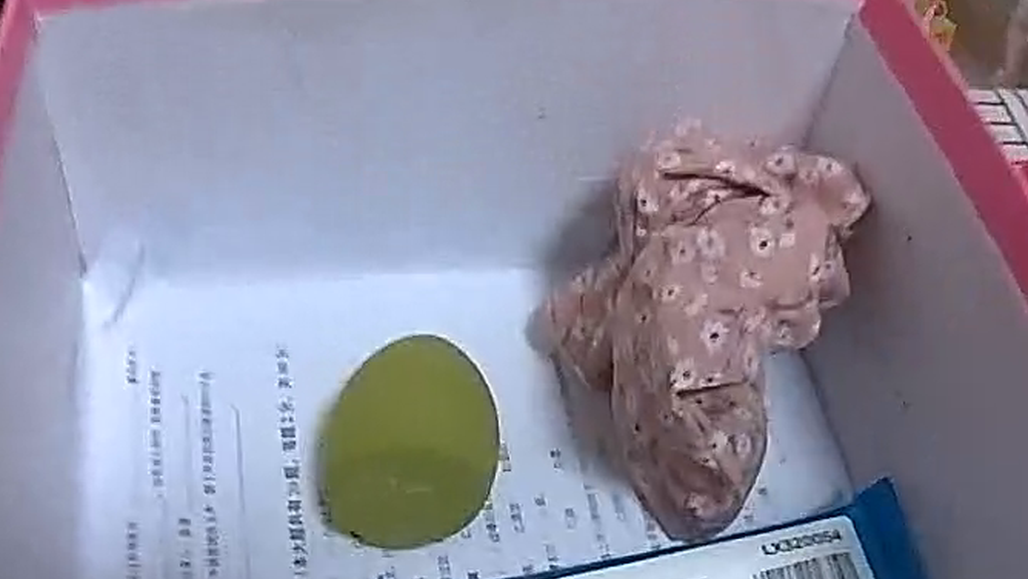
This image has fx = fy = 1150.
(1) Is the green egg-shaped sponge slimmer than 2 centimetres? Answer in JSON.
Solution: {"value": false}
(2) Getting the crumpled pink floral cloth at x=705, y=304 to the green egg-shaped sponge means moving it which way on screen, right or left? Answer in JSON.
Solution: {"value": "left"}
(3) In the photo, compared with the crumpled pink floral cloth at x=705, y=304, is the green egg-shaped sponge down or up? Answer in JSON.
Solution: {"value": "down"}
